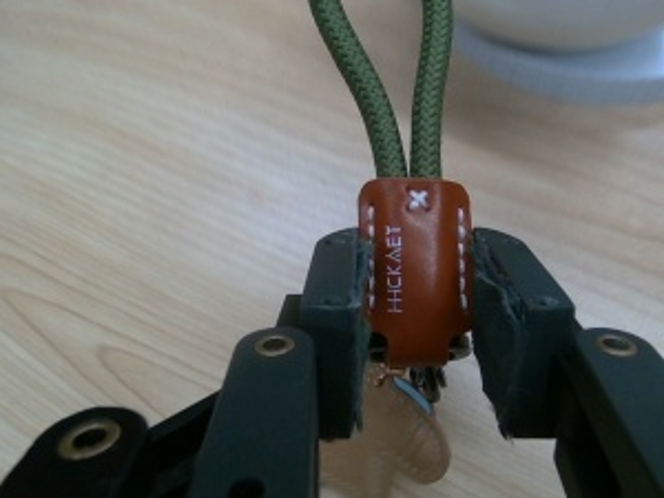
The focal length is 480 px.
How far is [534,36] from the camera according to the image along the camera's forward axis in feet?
0.522

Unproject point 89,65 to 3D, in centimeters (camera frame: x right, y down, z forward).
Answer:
(-11.3, -8.7, 23.6)

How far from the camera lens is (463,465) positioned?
0.485 feet

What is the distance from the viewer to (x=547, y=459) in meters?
0.144

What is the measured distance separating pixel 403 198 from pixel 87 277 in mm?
147

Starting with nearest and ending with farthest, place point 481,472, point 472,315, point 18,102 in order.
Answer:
point 472,315
point 481,472
point 18,102

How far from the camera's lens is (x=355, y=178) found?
0.628 ft

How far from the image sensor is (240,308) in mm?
179

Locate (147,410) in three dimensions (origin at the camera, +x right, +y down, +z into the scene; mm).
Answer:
(-62, 55, 171)

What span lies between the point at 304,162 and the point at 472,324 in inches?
4.81

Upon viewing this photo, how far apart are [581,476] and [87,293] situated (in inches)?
7.08

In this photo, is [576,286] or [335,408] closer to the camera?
[335,408]

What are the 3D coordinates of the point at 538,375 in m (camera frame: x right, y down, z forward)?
(0.033, 0.020, 0.075)

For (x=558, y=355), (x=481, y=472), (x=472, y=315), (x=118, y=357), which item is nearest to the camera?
(x=558, y=355)

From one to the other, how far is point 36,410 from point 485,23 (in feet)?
0.681

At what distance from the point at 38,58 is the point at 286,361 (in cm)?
24.4

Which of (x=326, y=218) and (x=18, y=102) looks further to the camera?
(x=18, y=102)

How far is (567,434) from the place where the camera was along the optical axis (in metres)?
0.071

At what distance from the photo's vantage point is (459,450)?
0.491 feet

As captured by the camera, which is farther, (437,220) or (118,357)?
(118,357)

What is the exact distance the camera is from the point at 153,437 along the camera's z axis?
0.065m

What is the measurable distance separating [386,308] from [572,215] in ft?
0.368

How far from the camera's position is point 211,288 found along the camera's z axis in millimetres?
184
